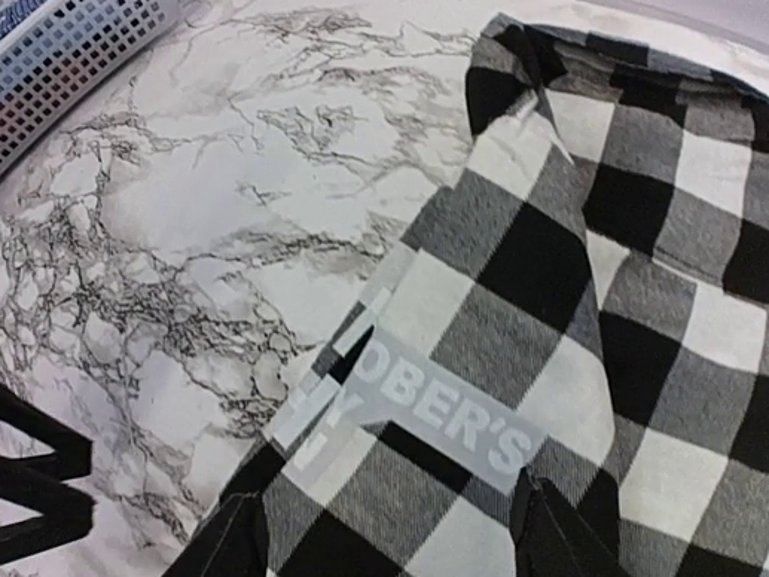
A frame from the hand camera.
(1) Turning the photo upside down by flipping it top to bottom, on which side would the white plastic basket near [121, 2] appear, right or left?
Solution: Left.
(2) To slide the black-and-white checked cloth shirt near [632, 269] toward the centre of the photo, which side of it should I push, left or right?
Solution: Right.
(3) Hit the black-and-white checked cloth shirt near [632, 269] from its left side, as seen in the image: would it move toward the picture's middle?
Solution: No.
